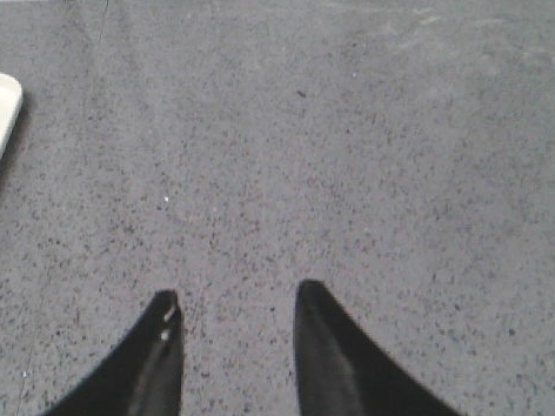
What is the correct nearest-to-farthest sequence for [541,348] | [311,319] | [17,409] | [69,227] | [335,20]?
[311,319]
[17,409]
[541,348]
[69,227]
[335,20]

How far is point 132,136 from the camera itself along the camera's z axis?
1.322 feet

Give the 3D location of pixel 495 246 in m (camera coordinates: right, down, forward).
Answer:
(0.123, 0.021, 0.343)

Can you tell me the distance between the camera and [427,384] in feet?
0.912

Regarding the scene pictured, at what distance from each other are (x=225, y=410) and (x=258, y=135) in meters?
0.205

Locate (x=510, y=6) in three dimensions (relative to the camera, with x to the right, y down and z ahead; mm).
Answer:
(228, -198, 579)

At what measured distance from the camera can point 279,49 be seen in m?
0.503

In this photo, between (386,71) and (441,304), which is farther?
(386,71)

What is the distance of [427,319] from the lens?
0.304 metres

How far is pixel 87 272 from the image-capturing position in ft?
1.029

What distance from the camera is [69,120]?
1.356ft

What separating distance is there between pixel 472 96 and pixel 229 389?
30.4cm

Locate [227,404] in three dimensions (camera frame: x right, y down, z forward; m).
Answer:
(-0.023, 0.087, 0.265)

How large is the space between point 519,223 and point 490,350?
96 millimetres

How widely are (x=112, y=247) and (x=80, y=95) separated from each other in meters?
0.165

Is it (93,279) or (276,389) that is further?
(93,279)

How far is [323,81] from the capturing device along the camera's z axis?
18.36 inches

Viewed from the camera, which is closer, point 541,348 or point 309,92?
point 541,348

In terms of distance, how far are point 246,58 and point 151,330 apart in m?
0.424

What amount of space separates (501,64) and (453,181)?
16.9 centimetres

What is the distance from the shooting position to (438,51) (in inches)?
20.01

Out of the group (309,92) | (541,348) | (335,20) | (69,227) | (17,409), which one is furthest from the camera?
(335,20)

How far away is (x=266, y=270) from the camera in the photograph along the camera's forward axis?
12.65 inches
